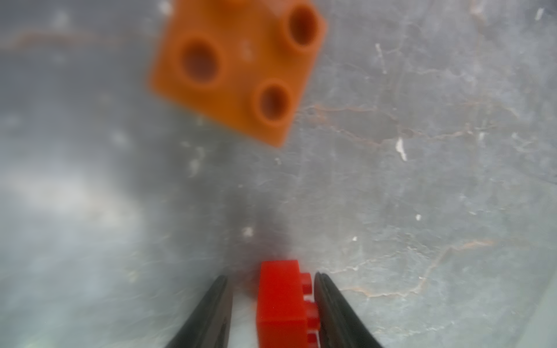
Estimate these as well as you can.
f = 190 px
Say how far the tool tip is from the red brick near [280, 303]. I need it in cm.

2.0 centimeters

